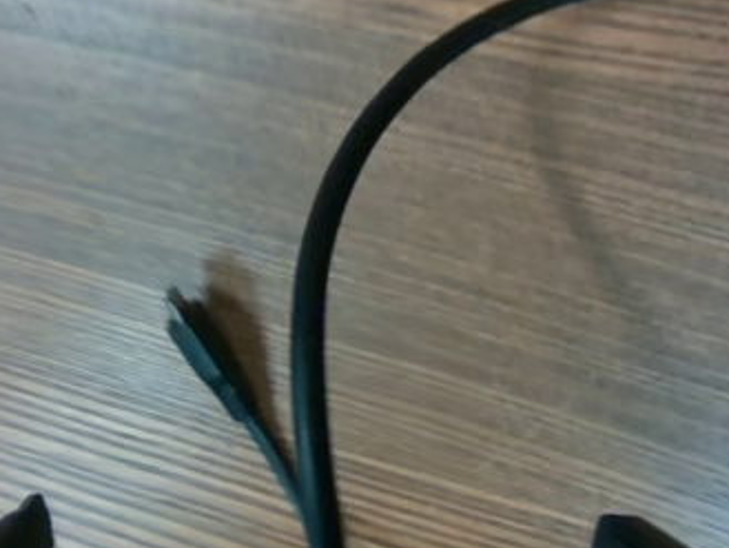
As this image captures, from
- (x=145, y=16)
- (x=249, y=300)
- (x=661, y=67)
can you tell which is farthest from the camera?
(x=249, y=300)

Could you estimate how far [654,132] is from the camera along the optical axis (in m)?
0.164

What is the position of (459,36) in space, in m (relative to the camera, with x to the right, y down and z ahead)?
(0.021, -0.054, 0.165)

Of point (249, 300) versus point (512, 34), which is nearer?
point (512, 34)

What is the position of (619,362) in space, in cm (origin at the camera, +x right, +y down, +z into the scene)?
(6.5, 2.3, 18.6)

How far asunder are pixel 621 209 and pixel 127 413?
0.526 ft

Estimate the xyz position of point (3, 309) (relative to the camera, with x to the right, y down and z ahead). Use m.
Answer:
(-0.116, 0.011, 0.225)

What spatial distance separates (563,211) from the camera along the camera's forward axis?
0.574 feet

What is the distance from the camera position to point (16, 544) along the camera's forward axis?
0.267 feet

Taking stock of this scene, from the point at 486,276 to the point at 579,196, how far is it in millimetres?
30

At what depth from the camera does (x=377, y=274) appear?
7.55 inches

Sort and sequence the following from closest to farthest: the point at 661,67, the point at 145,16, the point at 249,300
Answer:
the point at 661,67, the point at 145,16, the point at 249,300

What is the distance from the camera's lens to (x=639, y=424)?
0.625ft

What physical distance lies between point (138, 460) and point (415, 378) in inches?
3.99

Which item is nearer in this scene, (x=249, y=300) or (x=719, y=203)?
(x=719, y=203)

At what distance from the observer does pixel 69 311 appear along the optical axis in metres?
0.220

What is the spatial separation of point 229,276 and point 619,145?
10.7cm

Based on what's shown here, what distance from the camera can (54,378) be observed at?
231mm

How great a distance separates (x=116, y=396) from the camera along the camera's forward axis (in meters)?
0.227

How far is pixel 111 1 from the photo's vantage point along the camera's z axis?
0.594ft

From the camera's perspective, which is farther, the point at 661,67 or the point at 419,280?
the point at 419,280

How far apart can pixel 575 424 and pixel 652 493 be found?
0.095ft

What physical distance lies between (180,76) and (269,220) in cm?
4.4
